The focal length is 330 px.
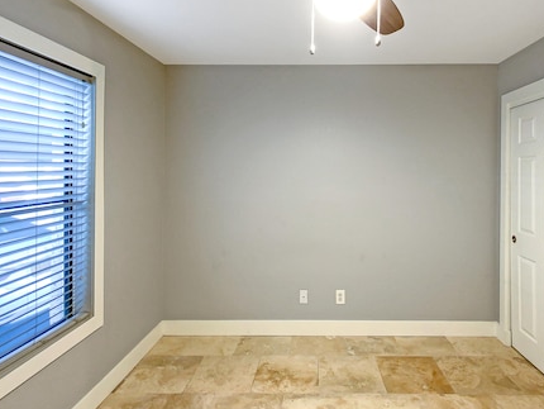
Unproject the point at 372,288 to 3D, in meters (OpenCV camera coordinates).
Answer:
(0.94, 0.75, 3.04)

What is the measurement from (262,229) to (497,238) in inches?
84.0

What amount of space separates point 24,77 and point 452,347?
3499 mm

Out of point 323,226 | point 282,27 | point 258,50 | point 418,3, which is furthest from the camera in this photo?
point 323,226

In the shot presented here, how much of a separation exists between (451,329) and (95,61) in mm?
3532

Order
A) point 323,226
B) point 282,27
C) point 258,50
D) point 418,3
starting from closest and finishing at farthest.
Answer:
point 418,3, point 282,27, point 258,50, point 323,226

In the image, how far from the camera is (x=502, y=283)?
279 centimetres

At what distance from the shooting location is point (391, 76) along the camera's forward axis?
2.85 metres

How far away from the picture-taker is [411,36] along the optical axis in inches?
86.9

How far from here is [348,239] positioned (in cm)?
303

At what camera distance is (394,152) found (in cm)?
291

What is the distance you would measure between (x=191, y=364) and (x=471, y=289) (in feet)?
8.16

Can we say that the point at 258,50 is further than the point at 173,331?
No

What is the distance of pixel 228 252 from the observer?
3135 mm

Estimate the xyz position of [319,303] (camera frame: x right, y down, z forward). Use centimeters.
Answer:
(45, 89, 309)

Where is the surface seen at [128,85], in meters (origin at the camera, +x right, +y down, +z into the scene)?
(-1.06, -0.90, 2.47)

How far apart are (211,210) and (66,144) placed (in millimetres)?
1368

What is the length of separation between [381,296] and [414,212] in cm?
84

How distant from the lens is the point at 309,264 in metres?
3.08

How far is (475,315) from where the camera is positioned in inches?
117

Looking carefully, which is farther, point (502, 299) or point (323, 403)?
point (502, 299)

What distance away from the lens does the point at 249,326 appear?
10.3 feet

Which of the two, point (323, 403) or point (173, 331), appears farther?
point (173, 331)
